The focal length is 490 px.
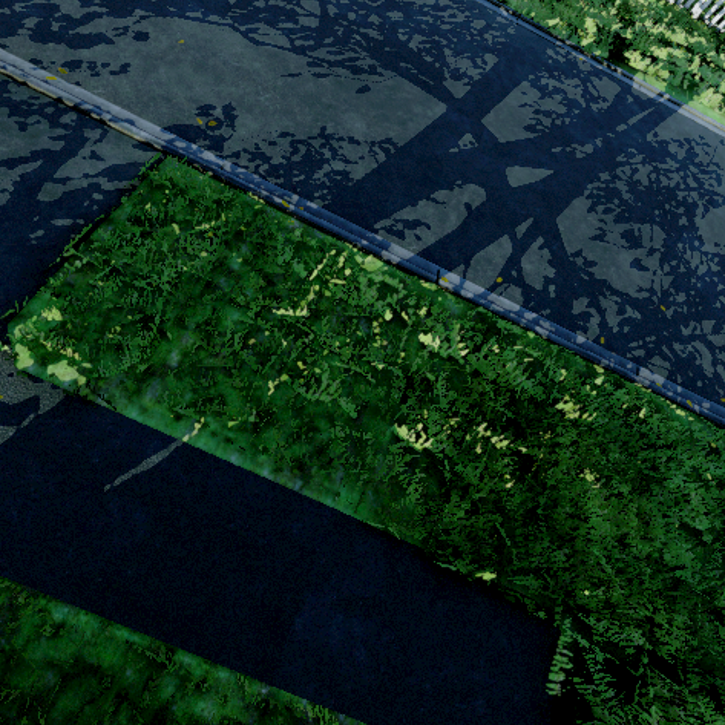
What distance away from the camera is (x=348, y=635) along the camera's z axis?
3.92 meters

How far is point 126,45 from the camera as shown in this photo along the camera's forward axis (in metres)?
5.63

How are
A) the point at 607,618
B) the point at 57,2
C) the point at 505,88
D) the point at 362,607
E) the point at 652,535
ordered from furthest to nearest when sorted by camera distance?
the point at 505,88, the point at 57,2, the point at 652,535, the point at 607,618, the point at 362,607

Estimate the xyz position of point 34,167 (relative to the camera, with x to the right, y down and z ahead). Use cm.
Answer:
(-323, -192, 459)

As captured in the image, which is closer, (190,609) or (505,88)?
(190,609)

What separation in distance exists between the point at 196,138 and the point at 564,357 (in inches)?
198

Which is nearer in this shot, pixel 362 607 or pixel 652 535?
pixel 362 607

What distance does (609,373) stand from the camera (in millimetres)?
5926

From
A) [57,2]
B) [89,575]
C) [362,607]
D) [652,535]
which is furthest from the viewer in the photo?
[57,2]

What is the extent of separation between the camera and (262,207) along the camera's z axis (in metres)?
5.35

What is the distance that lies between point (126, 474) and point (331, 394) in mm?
1815

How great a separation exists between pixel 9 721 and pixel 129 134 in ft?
16.7

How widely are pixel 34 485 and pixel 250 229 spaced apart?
9.83 feet

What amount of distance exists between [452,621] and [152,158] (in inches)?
207

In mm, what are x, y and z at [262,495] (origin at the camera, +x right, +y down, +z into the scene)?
(-812, 1052, 4076)

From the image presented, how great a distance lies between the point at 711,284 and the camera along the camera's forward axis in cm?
739

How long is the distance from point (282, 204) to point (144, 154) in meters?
1.58

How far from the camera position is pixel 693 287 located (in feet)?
23.7

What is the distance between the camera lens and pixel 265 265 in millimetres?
5018

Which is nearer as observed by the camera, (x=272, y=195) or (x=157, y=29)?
(x=272, y=195)

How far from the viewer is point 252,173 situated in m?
5.50

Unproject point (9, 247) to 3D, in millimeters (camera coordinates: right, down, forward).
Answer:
(-3115, -1029, 4189)

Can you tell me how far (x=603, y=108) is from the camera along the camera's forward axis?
8.57 m
